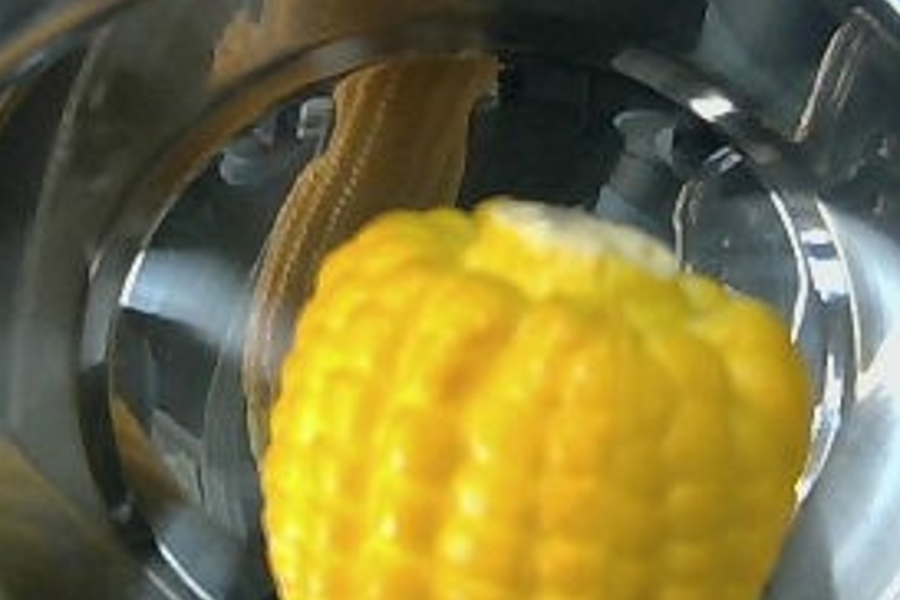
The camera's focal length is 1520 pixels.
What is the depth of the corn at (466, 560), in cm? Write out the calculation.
Actual span ≈ 4.4 cm
Edge pixels: (271, 560), (773, 560)
Apparent span = 773 - 271 = 502 px
Distance = focal length · actual span / apparent span = 1520 · 4.4 / 502 = 13.3 cm
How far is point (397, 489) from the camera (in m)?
0.125
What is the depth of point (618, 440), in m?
0.123
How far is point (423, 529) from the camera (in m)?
0.125
